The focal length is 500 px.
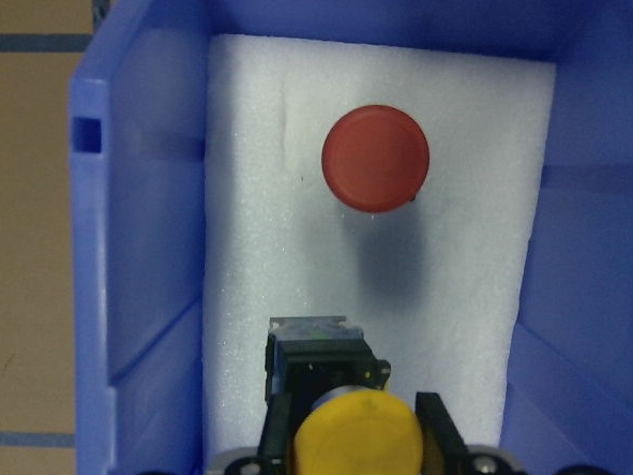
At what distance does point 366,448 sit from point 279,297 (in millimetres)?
127

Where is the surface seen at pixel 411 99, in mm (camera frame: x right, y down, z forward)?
(48, -70, 251)

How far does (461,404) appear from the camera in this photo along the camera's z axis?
271mm

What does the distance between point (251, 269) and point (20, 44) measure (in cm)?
17.8

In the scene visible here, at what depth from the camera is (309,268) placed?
0.26 meters

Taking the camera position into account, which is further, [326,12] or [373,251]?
[373,251]

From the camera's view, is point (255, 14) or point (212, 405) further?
point (212, 405)

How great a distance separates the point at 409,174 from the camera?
0.612 ft

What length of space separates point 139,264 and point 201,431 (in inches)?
5.23

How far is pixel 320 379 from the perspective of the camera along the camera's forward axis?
16.8cm

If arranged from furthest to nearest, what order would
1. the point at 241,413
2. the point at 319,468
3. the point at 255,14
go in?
the point at 241,413 > the point at 255,14 > the point at 319,468

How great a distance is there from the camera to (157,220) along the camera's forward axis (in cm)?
19.8

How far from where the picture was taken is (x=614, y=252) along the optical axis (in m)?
0.19

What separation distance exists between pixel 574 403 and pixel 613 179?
9.4cm

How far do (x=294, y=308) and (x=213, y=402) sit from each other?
0.225ft

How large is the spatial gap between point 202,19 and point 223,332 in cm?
15.5

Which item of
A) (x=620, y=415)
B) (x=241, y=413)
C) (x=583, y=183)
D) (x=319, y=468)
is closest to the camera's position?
(x=319, y=468)

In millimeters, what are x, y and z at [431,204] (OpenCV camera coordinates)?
(59, -17, 254)

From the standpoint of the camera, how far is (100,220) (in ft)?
0.52

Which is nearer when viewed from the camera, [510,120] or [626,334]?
[626,334]

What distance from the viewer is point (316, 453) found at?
137mm

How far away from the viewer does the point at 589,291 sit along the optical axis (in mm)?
204

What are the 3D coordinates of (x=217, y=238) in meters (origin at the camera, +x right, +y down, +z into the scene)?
(-0.051, 0.001, 0.255)
